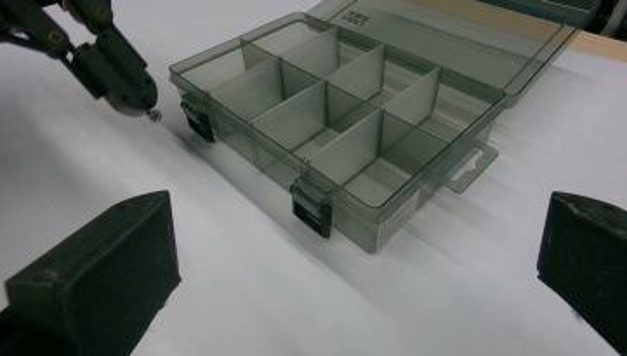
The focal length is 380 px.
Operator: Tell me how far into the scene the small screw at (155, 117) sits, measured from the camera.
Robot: It's 20.4 centimeters away.
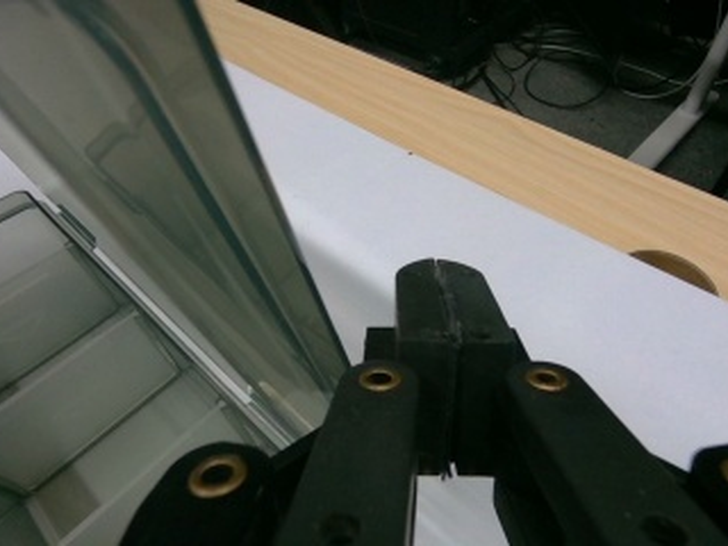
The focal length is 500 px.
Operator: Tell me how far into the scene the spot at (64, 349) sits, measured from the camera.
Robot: It's 21.1 centimeters away.
